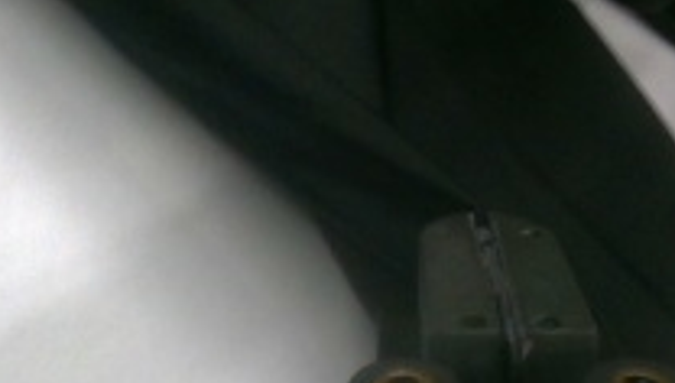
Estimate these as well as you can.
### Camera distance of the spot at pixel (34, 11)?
About 16.8 cm

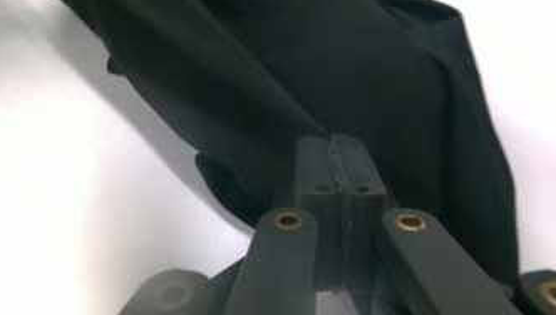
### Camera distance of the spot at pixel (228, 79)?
About 15.3 cm

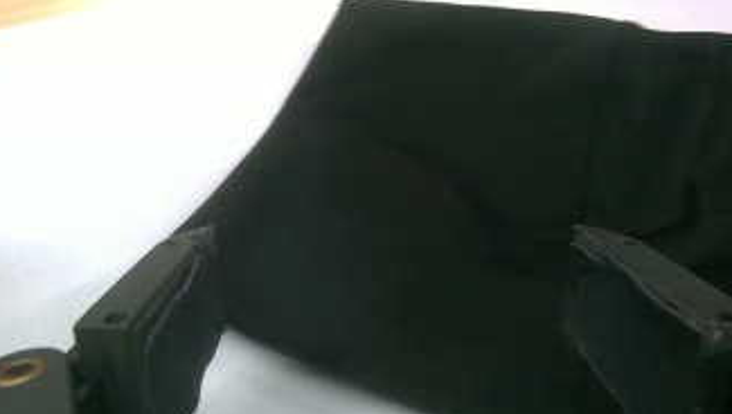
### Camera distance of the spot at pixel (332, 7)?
About 23.8 cm

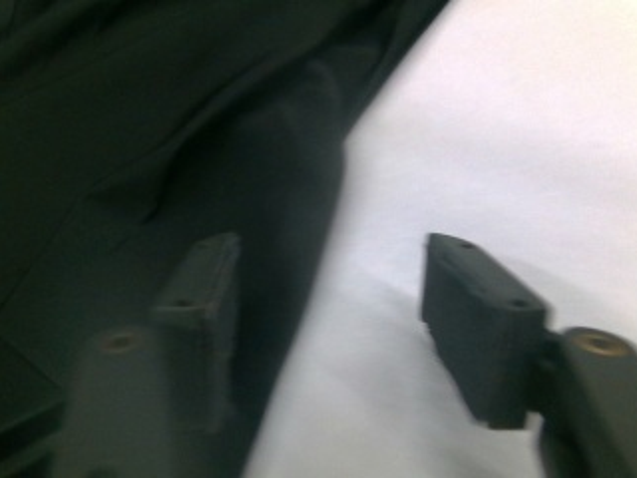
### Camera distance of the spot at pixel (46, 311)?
About 13.4 cm

